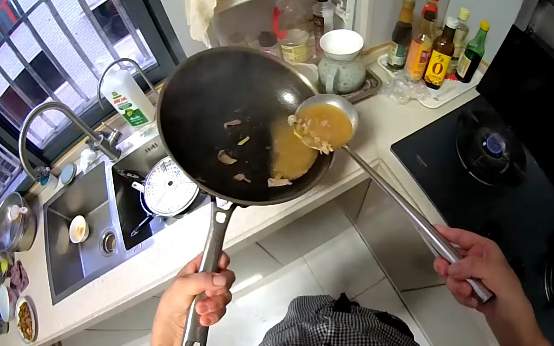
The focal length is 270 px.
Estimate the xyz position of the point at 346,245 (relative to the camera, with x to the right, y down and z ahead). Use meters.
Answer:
(0.330, 0.344, 1.218)

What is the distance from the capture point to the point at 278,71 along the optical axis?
637 mm

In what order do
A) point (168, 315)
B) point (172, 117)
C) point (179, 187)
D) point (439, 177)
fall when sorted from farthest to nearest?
1. point (179, 187)
2. point (439, 177)
3. point (172, 117)
4. point (168, 315)

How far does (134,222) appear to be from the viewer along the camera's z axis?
77.6cm

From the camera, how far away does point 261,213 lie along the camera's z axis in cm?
60.0

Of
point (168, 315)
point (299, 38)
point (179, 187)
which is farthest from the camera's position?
point (179, 187)

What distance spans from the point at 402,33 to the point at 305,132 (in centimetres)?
46.2

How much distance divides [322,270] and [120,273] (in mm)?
919

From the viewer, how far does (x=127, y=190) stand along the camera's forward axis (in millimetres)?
821

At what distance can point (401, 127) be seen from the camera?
638 mm

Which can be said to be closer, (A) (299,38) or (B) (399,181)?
(B) (399,181)

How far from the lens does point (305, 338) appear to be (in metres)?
0.301

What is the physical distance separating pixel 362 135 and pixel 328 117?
0.201 m

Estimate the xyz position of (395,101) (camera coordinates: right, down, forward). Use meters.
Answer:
(0.319, -0.200, 0.666)

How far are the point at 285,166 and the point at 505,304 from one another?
43.2 centimetres

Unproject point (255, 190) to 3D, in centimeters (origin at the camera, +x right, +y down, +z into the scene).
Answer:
(-3.8, 3.1, 48.4)

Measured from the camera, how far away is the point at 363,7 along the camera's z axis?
61.1cm

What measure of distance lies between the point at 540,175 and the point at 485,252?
534 mm

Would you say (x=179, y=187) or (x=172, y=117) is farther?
(x=179, y=187)

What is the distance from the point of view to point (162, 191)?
0.793 metres

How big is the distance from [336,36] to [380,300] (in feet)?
3.758

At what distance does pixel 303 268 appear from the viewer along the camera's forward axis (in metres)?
1.245

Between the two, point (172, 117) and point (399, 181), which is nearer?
point (172, 117)
